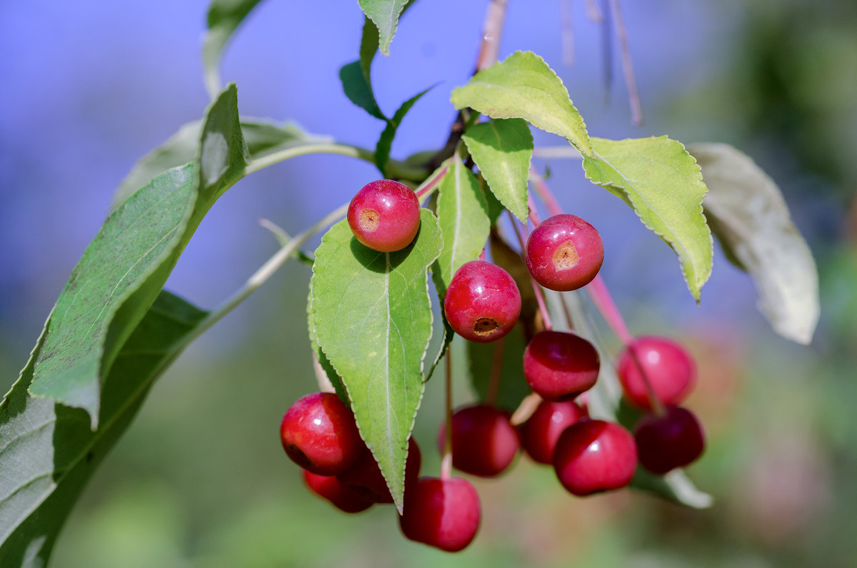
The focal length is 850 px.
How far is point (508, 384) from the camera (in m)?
0.164
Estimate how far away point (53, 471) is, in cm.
13.3
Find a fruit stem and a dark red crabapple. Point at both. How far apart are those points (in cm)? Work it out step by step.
Fruit stem: pixel (449, 421), depth ≈ 13.8 cm
Dark red crabapple: pixel (595, 457), depth ≈ 13.4 cm
Offset in the image plane ≈ 2.3 cm
Depth offset = 13.8 − 13.4 = 0.4 cm
Distance = √(offset in the image plane² + depth offset²) = √(2.3² + 0.4²) = 2.3 cm
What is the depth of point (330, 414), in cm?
11.9
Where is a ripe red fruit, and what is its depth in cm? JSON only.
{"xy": [321, 434], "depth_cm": 11.8}
